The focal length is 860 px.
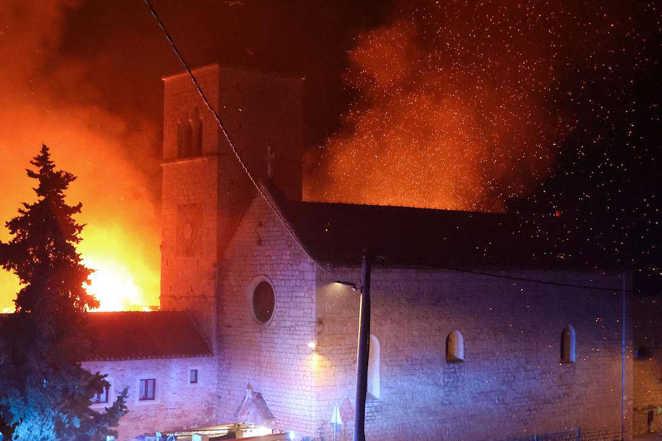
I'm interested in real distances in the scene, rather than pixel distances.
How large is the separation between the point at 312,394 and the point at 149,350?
6.03 meters

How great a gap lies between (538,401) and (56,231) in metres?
18.2

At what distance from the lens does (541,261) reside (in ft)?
105

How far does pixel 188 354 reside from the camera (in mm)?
29378

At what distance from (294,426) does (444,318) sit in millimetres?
6319

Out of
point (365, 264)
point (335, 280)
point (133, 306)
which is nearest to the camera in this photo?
point (365, 264)

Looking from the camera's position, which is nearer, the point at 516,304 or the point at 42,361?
the point at 42,361

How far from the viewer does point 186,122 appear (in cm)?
3498

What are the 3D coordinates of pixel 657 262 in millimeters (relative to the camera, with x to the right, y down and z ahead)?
(18762, 2406, 48354)

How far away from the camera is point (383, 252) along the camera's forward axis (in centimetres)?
2770

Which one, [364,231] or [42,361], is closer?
[42,361]

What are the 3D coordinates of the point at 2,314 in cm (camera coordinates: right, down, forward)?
(-899, 259, 2397)

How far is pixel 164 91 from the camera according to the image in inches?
1422

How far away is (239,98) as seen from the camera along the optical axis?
111 ft

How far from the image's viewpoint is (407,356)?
27869 mm

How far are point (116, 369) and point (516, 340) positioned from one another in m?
14.0

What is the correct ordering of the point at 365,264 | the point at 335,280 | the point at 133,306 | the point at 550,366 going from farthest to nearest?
the point at 133,306, the point at 550,366, the point at 335,280, the point at 365,264

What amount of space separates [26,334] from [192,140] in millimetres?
13855

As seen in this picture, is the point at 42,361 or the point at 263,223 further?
the point at 263,223

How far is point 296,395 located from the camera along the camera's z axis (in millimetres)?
26679

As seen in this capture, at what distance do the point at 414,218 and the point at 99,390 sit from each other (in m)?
13.6

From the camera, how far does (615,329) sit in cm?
3372

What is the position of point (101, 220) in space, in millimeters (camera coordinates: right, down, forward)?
(-12520, 30, 47641)
